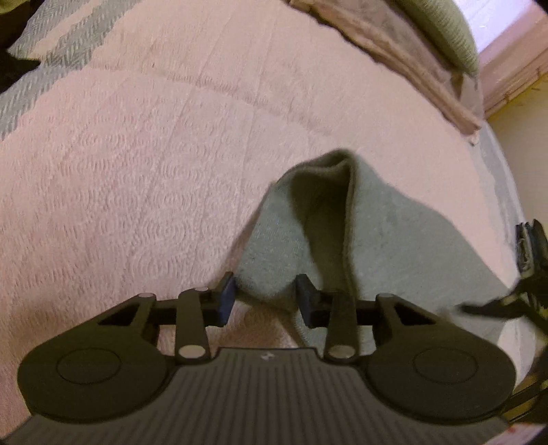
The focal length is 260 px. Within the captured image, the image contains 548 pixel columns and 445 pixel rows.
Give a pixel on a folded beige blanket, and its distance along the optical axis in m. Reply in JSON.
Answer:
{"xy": [404, 51], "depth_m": 0.435}

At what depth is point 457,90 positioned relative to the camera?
0.50m

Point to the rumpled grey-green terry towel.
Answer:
[393, 233]

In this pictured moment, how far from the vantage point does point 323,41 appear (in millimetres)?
340

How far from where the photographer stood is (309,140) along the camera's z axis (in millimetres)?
226

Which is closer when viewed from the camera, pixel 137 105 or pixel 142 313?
pixel 142 313

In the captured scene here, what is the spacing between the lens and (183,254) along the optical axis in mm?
142

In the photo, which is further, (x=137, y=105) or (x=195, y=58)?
(x=195, y=58)

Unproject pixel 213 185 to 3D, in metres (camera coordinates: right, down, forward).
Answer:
(-0.036, -0.024, 0.166)

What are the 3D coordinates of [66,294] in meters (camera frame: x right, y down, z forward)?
(-0.110, 0.040, 0.102)

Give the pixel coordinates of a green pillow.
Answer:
(441, 30)

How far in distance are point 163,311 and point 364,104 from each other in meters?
0.34

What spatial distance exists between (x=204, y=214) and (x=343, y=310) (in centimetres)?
10.4

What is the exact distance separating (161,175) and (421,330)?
158 millimetres

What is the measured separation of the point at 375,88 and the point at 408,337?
40.5 cm

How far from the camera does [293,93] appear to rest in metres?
0.24

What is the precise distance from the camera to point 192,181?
15.9 cm

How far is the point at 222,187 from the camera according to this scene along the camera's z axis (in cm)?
16.9

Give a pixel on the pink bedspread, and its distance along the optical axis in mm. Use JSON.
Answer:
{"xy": [144, 164], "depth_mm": 147}

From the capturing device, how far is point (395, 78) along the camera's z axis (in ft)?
1.43

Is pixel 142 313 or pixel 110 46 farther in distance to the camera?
pixel 110 46
